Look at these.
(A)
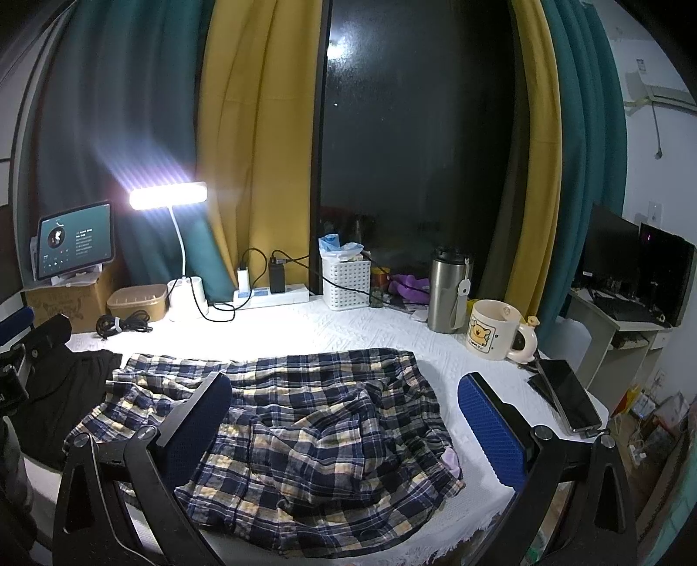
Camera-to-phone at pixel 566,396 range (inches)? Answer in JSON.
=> {"estimate_in": 11.5}
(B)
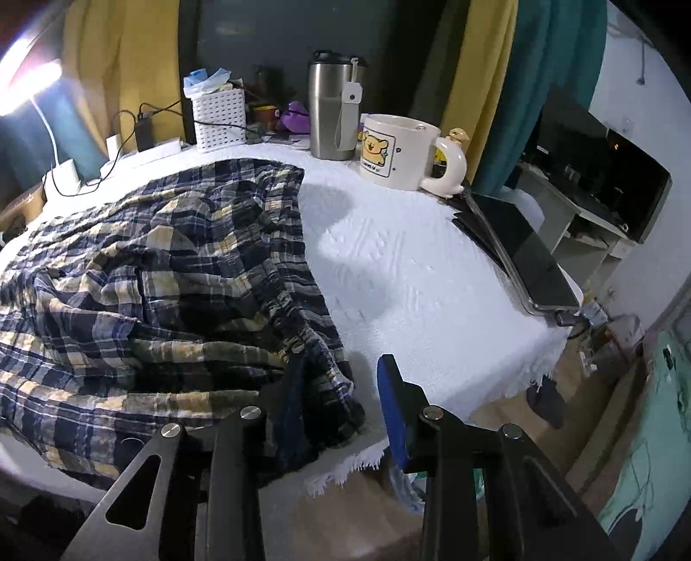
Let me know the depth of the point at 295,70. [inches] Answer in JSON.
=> {"estimate_in": 19.0}
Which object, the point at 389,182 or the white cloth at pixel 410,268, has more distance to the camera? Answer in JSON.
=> {"estimate": "point at 389,182"}
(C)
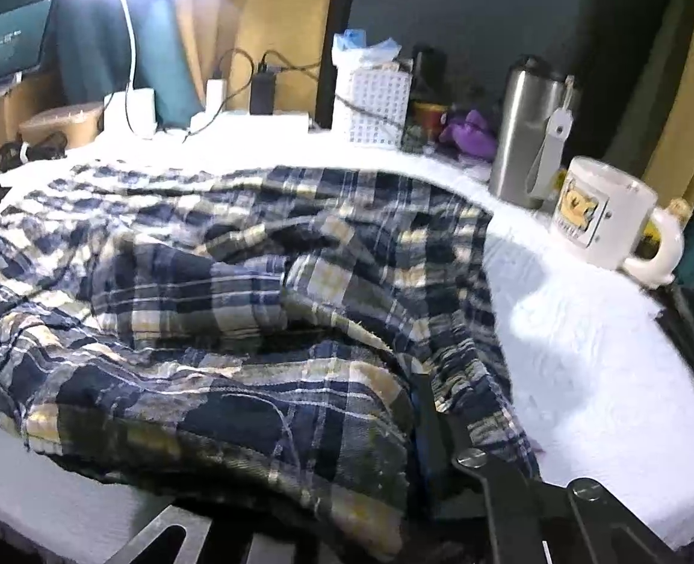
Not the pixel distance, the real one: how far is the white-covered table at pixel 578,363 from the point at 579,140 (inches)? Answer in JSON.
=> {"estimate_in": 23.3}
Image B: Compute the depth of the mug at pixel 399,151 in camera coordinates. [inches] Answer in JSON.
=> {"estimate_in": 10.6}
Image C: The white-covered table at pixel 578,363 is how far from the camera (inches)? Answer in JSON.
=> {"estimate_in": 7.6}
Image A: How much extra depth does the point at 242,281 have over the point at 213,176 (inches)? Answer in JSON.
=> {"estimate_in": 7.3}
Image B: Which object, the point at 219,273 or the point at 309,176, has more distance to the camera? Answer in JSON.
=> {"estimate": "point at 309,176"}
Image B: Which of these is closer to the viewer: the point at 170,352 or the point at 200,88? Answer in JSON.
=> {"estimate": "point at 170,352"}
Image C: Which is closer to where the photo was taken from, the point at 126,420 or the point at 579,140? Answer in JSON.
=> {"estimate": "point at 126,420"}
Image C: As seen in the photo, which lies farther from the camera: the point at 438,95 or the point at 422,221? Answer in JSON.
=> {"estimate": "point at 438,95"}
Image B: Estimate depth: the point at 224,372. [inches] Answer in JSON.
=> {"estimate_in": 4.4}
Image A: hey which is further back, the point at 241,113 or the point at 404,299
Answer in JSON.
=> {"estimate": "point at 404,299"}
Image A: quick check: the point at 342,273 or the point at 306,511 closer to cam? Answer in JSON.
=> {"estimate": "point at 306,511"}
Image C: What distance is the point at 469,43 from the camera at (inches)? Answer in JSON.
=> {"estimate_in": 19.9}
